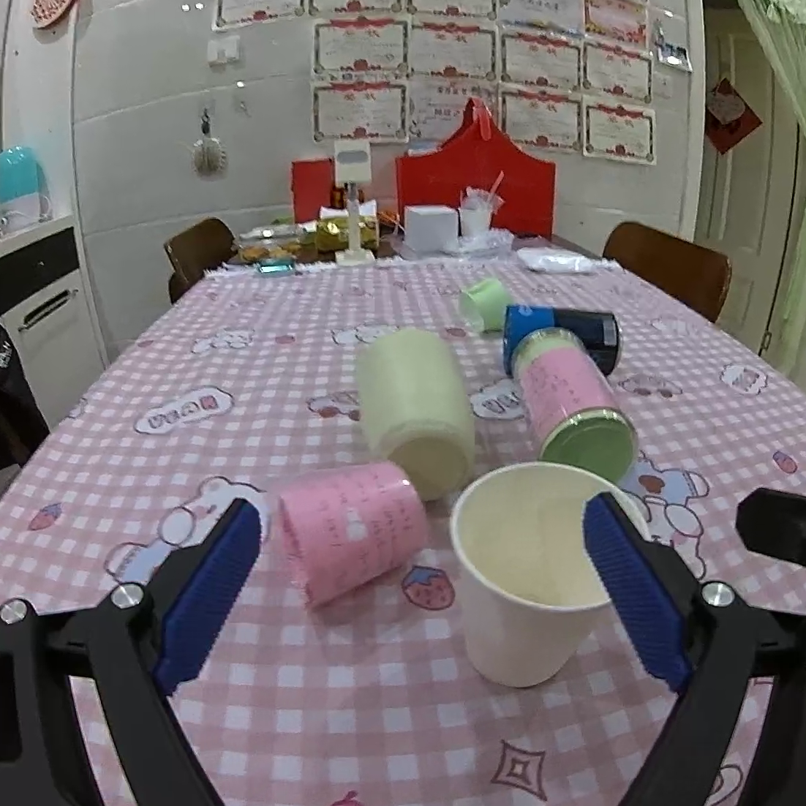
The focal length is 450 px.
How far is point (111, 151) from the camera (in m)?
1.04
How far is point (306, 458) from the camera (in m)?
0.32
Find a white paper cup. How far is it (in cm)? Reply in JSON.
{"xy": [556, 588], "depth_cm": 19.1}
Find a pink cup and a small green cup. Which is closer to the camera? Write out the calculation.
Pink cup: pixel (357, 522), depth ≈ 20.0 cm
Small green cup: pixel (483, 300), depth ≈ 50.3 cm
Comparison: 20.0 < 50.3
Answer: pink cup
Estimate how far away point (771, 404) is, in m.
0.38
